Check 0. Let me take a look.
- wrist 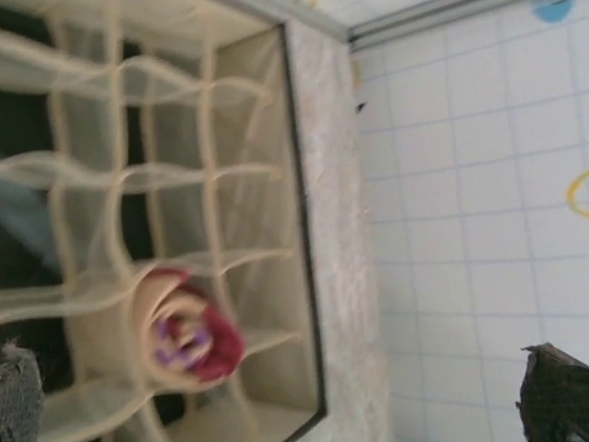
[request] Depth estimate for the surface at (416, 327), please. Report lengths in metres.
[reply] 0.790m
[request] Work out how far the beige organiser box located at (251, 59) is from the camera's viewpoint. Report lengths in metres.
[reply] 0.392m
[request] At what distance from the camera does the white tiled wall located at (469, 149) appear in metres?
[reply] 0.736m
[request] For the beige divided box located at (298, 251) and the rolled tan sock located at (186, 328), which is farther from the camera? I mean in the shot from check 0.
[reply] The beige divided box
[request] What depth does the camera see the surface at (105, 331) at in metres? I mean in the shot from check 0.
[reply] 0.284m
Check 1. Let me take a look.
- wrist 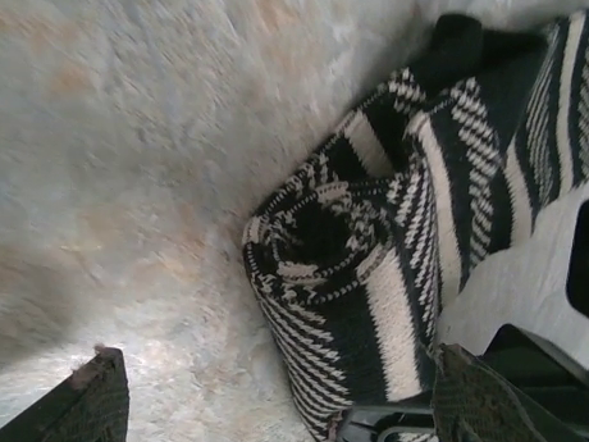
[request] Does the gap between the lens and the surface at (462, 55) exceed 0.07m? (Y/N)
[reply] Y
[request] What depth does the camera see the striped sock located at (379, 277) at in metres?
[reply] 0.125m
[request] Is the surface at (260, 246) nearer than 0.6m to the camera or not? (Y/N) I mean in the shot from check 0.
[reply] Y
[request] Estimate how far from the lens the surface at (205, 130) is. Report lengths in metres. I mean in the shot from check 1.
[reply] 0.113m
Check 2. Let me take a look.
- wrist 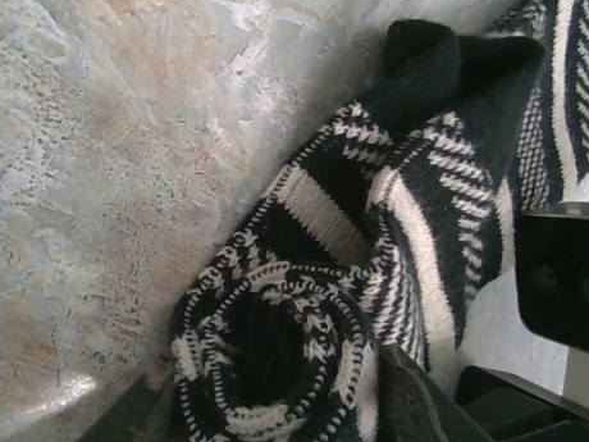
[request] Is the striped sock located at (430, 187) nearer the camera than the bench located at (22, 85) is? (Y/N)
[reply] N
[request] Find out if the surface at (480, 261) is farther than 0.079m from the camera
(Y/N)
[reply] Y
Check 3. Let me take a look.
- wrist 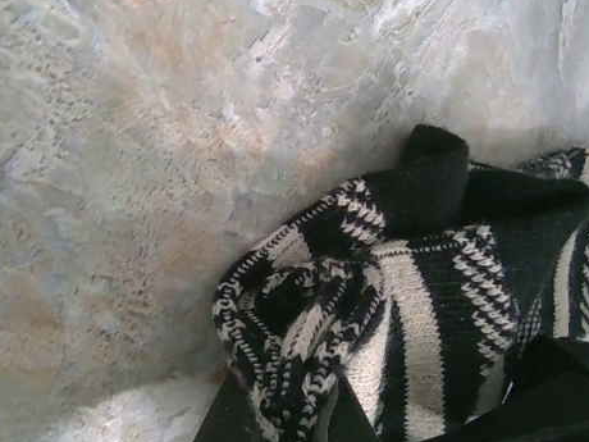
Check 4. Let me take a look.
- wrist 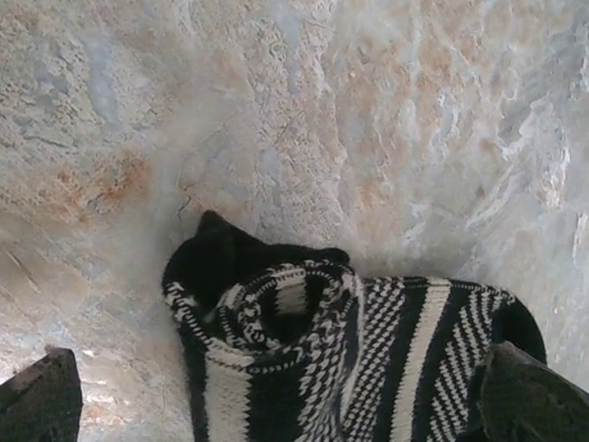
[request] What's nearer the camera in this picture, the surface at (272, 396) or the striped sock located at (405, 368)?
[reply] The surface at (272, 396)
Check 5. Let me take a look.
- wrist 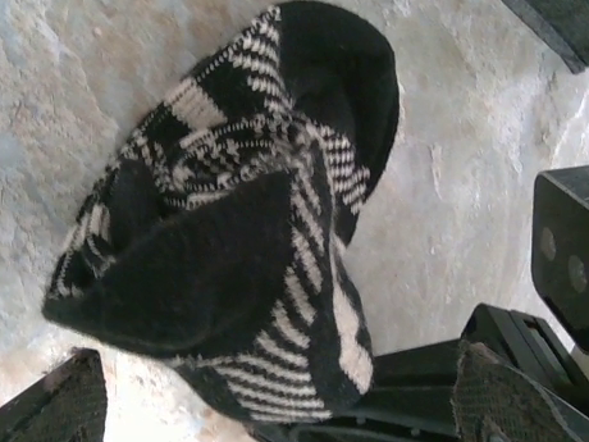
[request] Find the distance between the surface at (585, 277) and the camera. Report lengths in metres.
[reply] 0.135m
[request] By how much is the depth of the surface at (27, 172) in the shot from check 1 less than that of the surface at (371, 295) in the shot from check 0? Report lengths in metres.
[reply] 0.638m
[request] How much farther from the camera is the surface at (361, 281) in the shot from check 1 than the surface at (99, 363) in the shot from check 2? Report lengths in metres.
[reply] 0.039m
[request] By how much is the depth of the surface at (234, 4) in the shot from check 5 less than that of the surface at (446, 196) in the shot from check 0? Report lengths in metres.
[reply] 0.610m
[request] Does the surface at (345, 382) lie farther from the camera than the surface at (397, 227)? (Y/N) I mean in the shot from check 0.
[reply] N
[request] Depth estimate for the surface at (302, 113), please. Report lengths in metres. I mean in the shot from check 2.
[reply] 0.105m
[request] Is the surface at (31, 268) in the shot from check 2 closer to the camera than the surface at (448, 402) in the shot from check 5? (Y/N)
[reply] Y
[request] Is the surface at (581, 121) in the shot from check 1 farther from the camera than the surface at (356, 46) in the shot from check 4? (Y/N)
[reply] Y
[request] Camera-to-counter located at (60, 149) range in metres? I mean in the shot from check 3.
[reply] 0.074m
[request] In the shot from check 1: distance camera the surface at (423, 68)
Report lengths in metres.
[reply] 0.137m
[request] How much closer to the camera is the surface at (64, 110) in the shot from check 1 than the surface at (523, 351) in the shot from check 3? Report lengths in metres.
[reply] 0.040m
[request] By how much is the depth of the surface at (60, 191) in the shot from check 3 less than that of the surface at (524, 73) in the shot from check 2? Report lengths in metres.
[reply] 0.049m
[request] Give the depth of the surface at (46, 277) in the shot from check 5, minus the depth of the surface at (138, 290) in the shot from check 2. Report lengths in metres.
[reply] 0.033m
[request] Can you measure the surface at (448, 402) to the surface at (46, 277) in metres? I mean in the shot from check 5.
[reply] 0.113m
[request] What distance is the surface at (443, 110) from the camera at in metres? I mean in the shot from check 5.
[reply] 0.226m
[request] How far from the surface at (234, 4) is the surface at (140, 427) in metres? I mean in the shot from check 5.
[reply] 0.127m
